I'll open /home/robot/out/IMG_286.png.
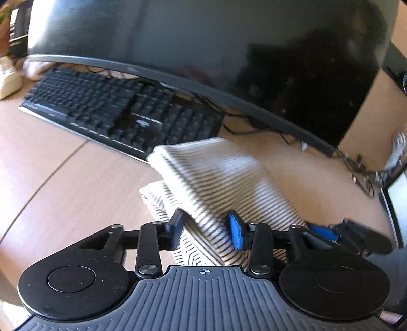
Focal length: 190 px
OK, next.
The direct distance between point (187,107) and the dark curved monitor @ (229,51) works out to 0.113m.
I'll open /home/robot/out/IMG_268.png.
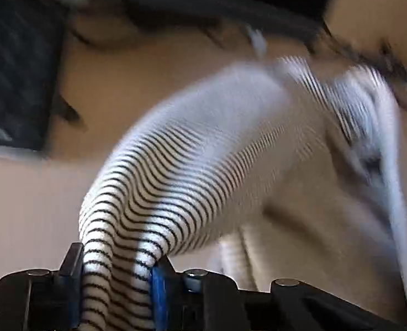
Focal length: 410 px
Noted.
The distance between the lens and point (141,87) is 0.341m.
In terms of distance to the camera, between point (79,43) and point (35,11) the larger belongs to point (79,43).
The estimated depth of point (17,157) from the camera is 0.248m.
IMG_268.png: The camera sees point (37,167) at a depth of 0.249m.
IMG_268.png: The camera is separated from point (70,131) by 0.280m.
